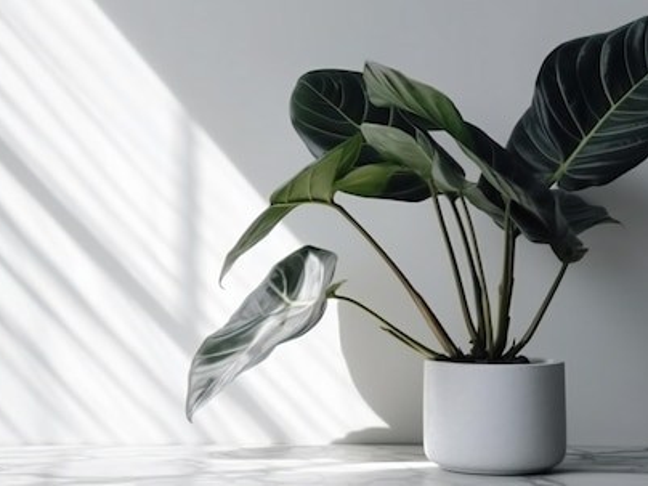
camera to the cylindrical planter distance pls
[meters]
1.61

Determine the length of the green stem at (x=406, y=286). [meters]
0.20

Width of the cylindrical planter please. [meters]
0.14

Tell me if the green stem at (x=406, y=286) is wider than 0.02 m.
no

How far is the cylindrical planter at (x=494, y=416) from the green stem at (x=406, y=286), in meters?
0.17

